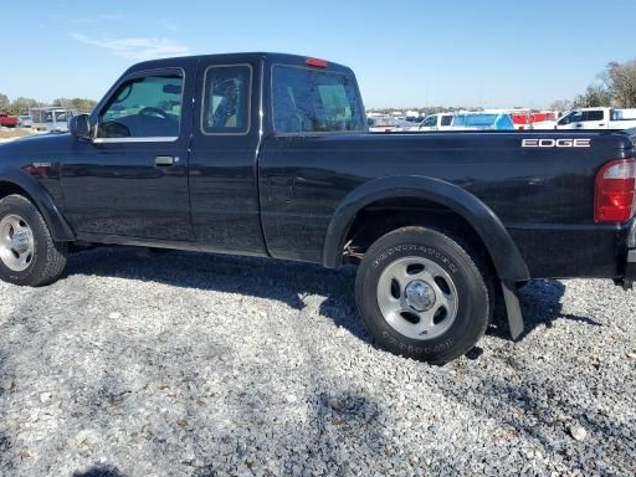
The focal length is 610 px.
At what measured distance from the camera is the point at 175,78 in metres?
4.68

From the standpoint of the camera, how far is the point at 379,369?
3.72 metres

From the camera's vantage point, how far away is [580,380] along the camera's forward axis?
3567mm

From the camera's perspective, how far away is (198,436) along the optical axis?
301 cm

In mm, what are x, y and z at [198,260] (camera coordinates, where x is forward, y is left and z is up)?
(6517, 1276, -229)

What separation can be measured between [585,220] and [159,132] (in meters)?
3.13

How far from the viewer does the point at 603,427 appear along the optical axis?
120 inches

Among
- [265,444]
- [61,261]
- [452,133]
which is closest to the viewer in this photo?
[265,444]

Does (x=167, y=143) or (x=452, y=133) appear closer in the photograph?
(x=452, y=133)

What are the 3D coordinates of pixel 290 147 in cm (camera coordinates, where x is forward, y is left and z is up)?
(412, 19, 62)

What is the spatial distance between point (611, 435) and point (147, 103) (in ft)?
13.0

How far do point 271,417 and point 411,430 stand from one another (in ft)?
2.36

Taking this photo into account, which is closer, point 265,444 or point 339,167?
point 265,444

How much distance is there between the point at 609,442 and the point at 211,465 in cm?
186

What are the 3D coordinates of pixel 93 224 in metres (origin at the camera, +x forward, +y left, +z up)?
(5.10, 1.87, 0.12)

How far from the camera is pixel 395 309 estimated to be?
390cm

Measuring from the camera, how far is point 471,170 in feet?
11.6

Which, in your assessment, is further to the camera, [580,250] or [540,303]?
[540,303]

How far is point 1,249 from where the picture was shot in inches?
221

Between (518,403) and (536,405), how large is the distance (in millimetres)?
89

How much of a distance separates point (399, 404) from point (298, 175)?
1.61 metres

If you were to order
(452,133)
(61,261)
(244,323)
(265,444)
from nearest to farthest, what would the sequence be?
(265,444) < (452,133) < (244,323) < (61,261)

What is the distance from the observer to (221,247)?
14.8 feet
